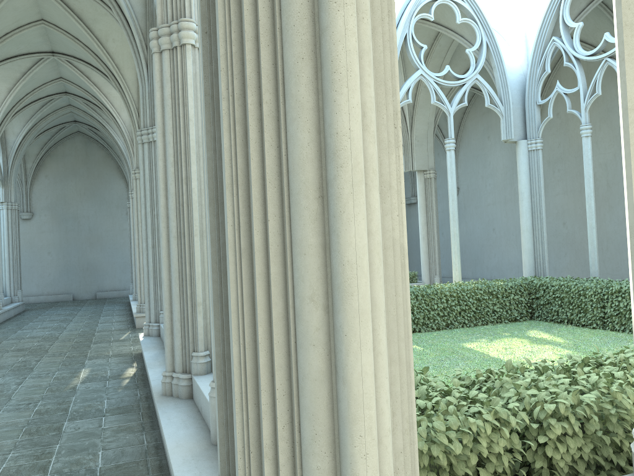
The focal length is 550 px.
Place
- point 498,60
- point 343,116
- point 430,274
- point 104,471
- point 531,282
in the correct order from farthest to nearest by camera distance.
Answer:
point 430,274
point 498,60
point 531,282
point 104,471
point 343,116

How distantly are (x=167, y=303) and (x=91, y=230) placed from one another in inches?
867

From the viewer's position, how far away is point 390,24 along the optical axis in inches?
83.7

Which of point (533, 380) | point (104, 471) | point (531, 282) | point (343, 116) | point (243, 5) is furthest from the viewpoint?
point (531, 282)

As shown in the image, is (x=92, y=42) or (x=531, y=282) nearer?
(x=531, y=282)

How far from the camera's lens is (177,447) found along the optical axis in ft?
13.0

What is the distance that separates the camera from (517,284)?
11.3 meters

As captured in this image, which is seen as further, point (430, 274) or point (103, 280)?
point (103, 280)

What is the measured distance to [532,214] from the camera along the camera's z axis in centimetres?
1270

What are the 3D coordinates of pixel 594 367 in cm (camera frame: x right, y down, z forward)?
(178, 83, 353)

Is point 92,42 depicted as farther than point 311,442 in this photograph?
Yes

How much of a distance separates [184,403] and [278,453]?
3.60 m

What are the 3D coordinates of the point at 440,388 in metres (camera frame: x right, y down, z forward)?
(0.71, 0.86, 3.14)

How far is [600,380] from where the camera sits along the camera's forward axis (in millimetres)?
3109

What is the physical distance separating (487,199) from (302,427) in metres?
20.4

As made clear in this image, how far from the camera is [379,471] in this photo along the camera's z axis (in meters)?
1.85

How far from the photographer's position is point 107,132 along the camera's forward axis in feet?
70.8

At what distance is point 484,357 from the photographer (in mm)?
7931

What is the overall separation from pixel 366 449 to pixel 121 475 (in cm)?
343

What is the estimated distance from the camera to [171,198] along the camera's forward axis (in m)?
5.49

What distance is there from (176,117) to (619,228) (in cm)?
1418

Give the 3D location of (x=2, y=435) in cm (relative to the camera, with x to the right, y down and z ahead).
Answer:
(-322, 202, 562)

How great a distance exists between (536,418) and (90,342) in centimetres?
1094
